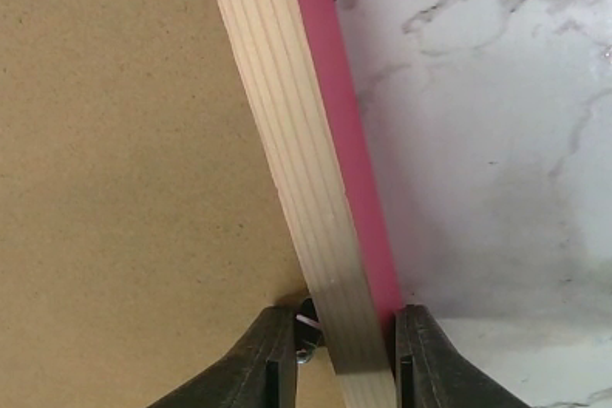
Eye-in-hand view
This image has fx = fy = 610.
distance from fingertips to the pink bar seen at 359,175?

4 cm.

